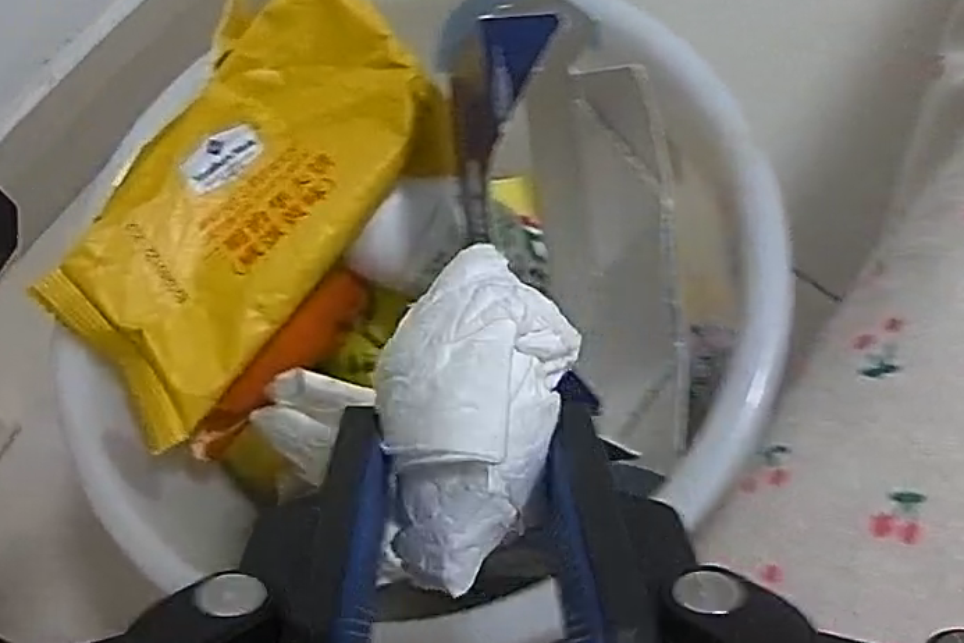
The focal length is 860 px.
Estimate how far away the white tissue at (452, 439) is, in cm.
12.6
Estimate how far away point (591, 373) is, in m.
0.179
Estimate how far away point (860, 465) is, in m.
0.149
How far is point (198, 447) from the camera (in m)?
0.212
